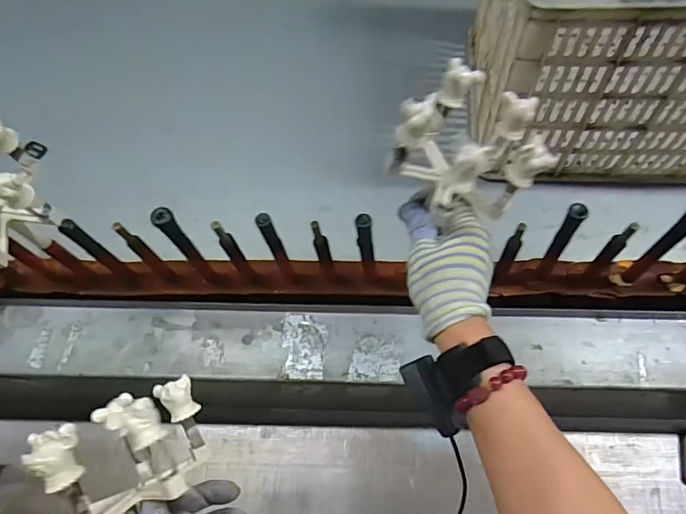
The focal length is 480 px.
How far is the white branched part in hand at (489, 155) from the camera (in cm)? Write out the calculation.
Opposite edges: (429, 205), (539, 101)
Actual size ≈ 12.3 cm
Size in the image = sqrt((539 - 429)^2 + (205 - 101)^2) = 151 px
Distance from the camera = focal length * actual size / size in the image = 480 * 12.3 / 151 = 39.1 cm
